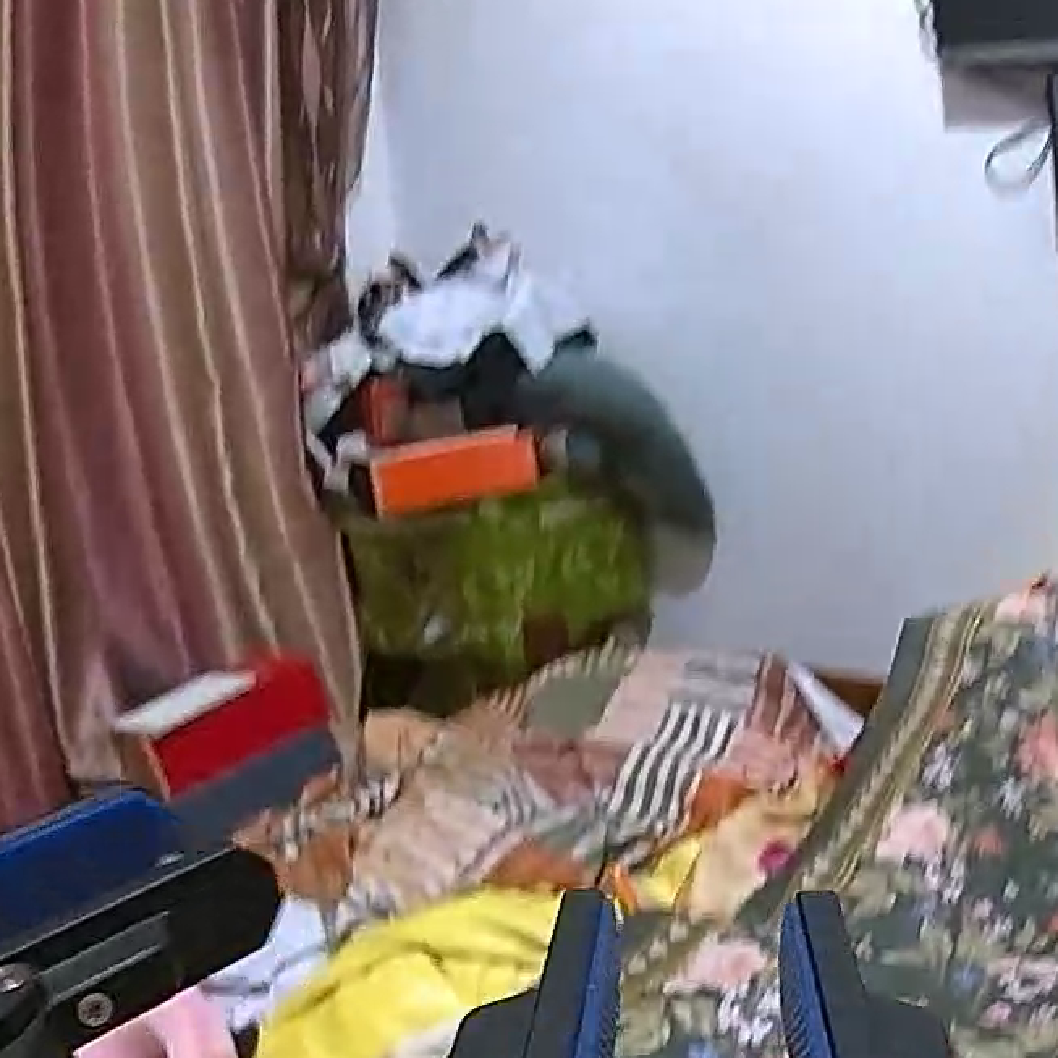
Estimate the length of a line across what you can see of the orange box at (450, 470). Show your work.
Real size ≈ 29.5 cm
Opposite edges: (368, 487), (536, 454)
Size in pixels = √((536 − 368)² + (487 − 454)²) = 171 px
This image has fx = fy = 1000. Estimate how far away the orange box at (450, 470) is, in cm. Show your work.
Depth = focal length × real size / size in pixels = 1000 × 29.5 / 171 = 172.5 cm
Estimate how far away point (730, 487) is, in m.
1.907
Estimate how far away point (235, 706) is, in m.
1.220
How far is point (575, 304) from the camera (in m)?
1.791
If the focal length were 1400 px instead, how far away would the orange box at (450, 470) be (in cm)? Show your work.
Depth = focal length × real size / size in pixels = 1400 × 29.5 / 171 = 241.5 cm
